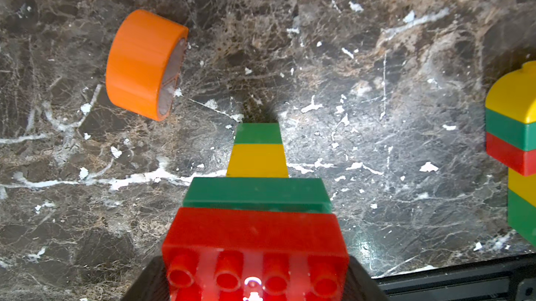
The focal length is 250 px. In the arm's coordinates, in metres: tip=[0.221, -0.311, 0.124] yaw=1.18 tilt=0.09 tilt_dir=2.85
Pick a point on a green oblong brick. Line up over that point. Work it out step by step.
Green oblong brick: at (292, 195)
Going straight down, the gripper lands at: (251, 271)
Error right in the picture ≈ 0.018 m
Error up in the picture ≈ 0.017 m
Picture right, in the arm's axes = (cos(yaw), sin(yaw)) = (cos(1.18), sin(1.18)) = (0.381, 0.925)
Picture up, in the arm's axes = (-sin(yaw), cos(yaw)) = (-0.925, 0.381)
Move = error right × picture right + error up × picture up = 0.018 × (0.381, 0.925) + 0.017 × (-0.925, 0.381) = (-0.009, 0.023) m
Target = tip + move = (0.221, -0.311) + (-0.009, 0.023) = (0.212, -0.288) m
Distance to move = √((-0.009)² + 0.023²) = 0.025 m
Lined up to begin with (within 0.02 m)? 0.025 ≥ 0.02, so no
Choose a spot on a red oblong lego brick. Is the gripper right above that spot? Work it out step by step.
Red oblong lego brick: at (302, 238)
Going straight down, the gripper lands at: (251, 271)
Error right in the picture ≈ 0.018 m
Error up in the picture ≈ 0.016 m
Picture right, in the arm's axes = (cos(yaw), sin(yaw)) = (cos(1.18), sin(1.18)) = (0.381, 0.925)
Picture up, in the arm's axes = (-sin(yaw), cos(yaw)) = (-0.925, 0.381)
Move = error right × picture right + error up × picture up = 0.018 × (0.381, 0.925) + 0.016 × (-0.925, 0.381) = (-0.008, 0.023) m
Target = tip + move = (0.221, -0.311) + (-0.008, 0.023) = (0.213, -0.288) m
Distance to move = √((-0.008)² + 0.023²) = 0.024 m
Lined up (within 0.02 m)? 0.024 ≥ 0.02, so no
